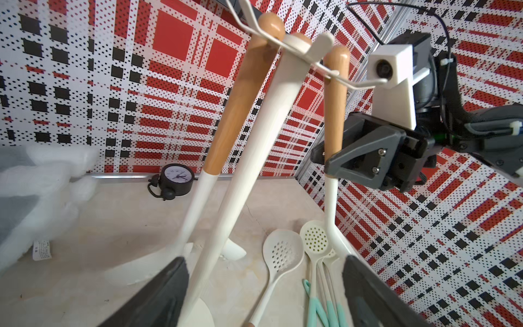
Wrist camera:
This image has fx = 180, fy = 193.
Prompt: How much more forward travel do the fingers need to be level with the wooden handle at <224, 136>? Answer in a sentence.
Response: Along where the gripper points, the separation between its tips and the wooden handle at <224, 136> is 3.3 inches.

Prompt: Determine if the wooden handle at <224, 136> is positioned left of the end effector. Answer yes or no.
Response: yes

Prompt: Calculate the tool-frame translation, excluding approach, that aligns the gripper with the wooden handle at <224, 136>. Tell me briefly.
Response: Move the gripper 1.3 inches left and 1.4 inches up.

